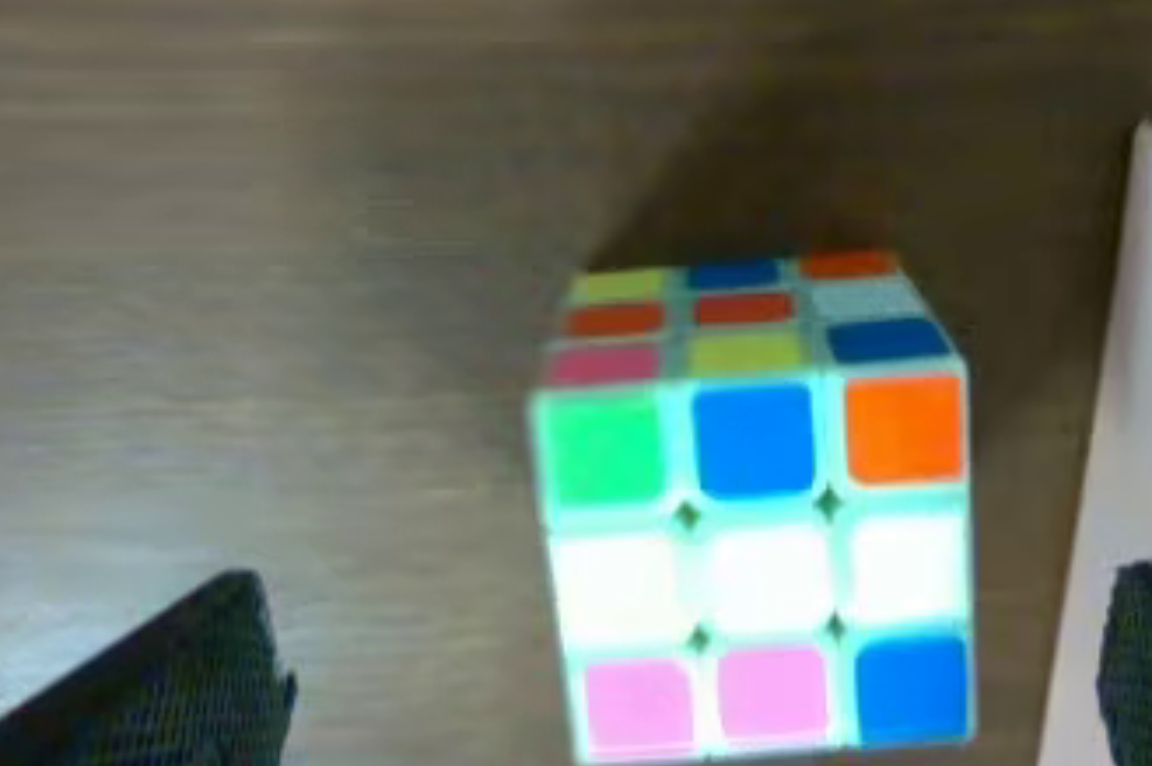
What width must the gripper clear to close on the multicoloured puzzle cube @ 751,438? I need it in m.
~0.057 m
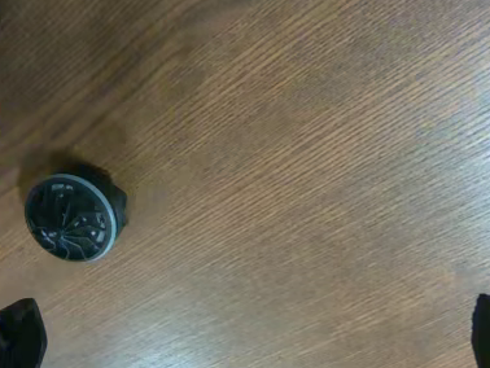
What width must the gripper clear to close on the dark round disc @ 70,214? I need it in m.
~0.051 m
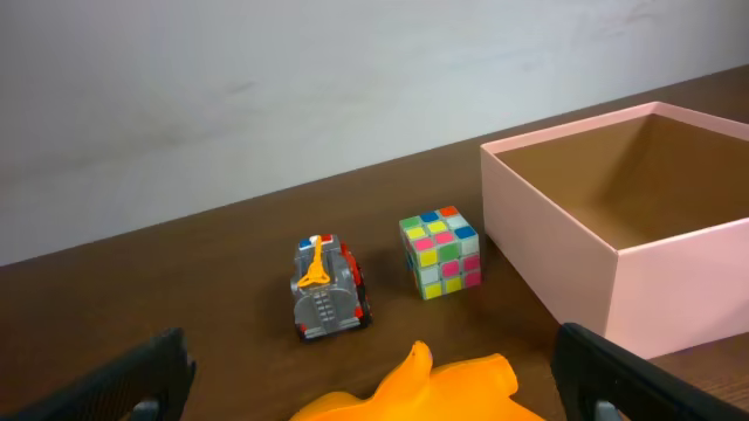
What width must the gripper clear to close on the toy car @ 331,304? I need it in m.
~0.061 m
